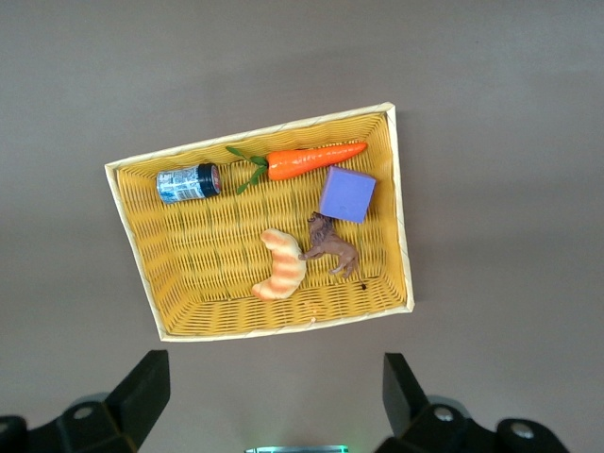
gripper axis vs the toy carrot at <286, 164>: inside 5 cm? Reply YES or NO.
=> NO
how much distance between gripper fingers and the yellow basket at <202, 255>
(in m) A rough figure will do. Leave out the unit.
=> 0.44
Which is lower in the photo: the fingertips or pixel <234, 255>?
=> the fingertips
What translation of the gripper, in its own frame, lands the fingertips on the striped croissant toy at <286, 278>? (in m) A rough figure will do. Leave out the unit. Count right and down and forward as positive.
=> (-0.01, 0.06, 0.38)
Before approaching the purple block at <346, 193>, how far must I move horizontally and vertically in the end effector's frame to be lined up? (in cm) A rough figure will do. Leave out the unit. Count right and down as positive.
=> (7, -7)
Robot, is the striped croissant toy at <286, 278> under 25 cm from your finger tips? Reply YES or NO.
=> NO
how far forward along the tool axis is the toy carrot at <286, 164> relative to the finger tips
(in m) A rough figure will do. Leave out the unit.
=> 0.35
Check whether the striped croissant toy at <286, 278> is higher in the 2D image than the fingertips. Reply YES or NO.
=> YES
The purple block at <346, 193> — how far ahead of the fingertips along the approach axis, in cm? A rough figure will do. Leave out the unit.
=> 33
